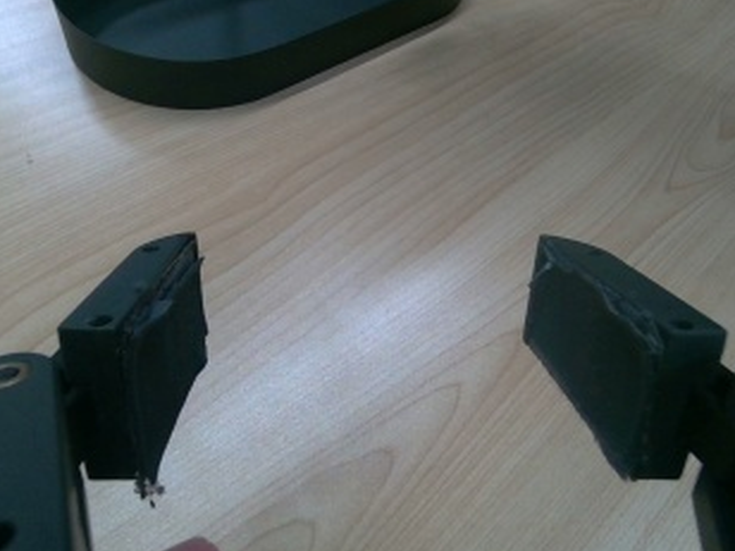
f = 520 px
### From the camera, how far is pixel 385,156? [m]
0.274 m

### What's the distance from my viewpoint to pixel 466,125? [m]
0.299 m

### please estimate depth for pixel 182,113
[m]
0.269 m

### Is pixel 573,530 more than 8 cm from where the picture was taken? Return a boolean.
true

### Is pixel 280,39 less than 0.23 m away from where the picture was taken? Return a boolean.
false

